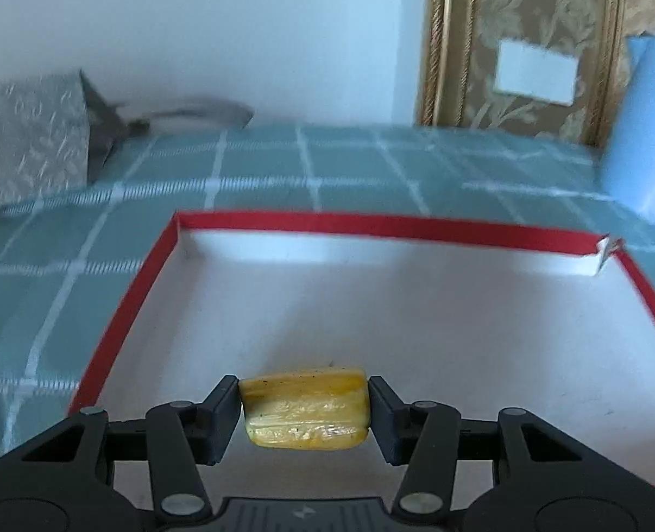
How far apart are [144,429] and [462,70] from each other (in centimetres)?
62.1

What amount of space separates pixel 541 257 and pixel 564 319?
0.05m

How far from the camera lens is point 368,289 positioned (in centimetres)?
24.3

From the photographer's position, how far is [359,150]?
0.43m

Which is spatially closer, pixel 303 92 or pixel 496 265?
pixel 496 265

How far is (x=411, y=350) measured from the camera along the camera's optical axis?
0.21m

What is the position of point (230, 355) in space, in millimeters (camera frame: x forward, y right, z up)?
(198, -49, -45)

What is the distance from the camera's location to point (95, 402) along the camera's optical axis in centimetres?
14.4

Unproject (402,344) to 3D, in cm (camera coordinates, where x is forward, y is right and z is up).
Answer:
(20.9, 4.0, -4.1)

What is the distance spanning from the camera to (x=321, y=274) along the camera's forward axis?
0.25m

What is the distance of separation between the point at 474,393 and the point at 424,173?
26.4 centimetres

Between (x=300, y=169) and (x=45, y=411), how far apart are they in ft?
0.99

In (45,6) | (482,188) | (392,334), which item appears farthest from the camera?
(45,6)

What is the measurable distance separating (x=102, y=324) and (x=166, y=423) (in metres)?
0.16

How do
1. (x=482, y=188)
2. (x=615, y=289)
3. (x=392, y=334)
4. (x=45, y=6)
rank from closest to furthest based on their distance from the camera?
1. (x=392, y=334)
2. (x=615, y=289)
3. (x=482, y=188)
4. (x=45, y=6)

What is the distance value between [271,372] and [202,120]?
0.39 meters

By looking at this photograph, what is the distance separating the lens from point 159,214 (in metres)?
0.31

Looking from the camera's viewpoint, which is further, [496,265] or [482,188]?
[482,188]

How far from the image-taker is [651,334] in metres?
0.20

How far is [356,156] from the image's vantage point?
0.42 m

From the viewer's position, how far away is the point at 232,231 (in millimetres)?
253

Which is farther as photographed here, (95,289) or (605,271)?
(605,271)

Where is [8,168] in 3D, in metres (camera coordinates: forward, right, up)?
(0.298, -0.307, 0.101)
